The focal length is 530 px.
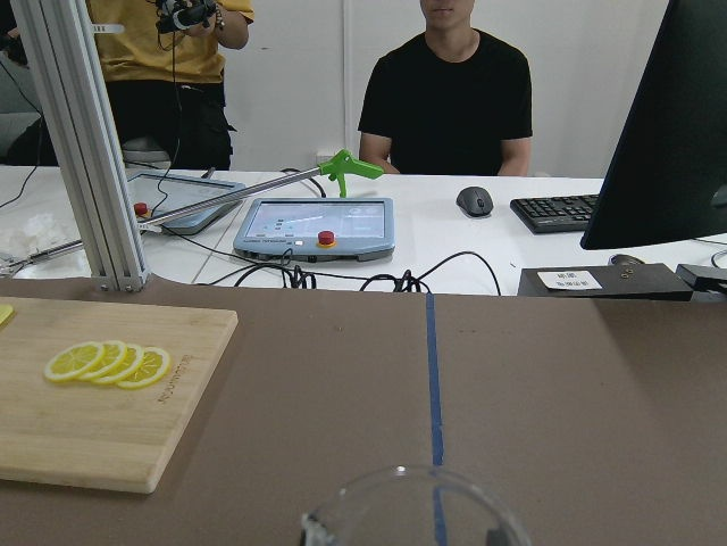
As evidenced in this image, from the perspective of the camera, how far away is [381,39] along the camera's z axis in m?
2.296

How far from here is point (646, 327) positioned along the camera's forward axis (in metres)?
0.627

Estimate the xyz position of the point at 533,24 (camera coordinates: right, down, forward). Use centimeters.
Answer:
(72.3, -105.8, 225.3)

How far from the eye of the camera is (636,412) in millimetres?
512

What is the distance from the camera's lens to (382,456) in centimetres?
46.8

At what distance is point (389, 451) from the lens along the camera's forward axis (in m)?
0.473

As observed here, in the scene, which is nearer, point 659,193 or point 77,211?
point 77,211

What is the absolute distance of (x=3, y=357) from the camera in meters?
0.551

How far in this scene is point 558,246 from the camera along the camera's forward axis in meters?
1.008

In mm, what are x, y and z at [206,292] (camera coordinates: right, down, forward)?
(-206, 28, 682)

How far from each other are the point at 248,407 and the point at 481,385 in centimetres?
23.7

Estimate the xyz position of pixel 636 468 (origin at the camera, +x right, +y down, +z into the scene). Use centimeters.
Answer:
(23.7, 17.1, 45.7)

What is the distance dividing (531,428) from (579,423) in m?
0.049

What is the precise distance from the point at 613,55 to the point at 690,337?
209.5 centimetres

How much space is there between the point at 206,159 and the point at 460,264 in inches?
33.06

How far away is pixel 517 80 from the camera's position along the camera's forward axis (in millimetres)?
1441

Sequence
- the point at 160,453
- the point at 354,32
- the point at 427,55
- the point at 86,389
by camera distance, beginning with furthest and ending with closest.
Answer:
1. the point at 354,32
2. the point at 427,55
3. the point at 86,389
4. the point at 160,453

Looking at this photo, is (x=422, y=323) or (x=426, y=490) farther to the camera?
(x=422, y=323)

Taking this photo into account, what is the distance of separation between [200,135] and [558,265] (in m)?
1.013

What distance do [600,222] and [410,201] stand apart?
544 mm

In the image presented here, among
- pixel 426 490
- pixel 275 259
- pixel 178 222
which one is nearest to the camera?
pixel 426 490

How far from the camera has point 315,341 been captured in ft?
1.976

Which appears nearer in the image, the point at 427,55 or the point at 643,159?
the point at 643,159
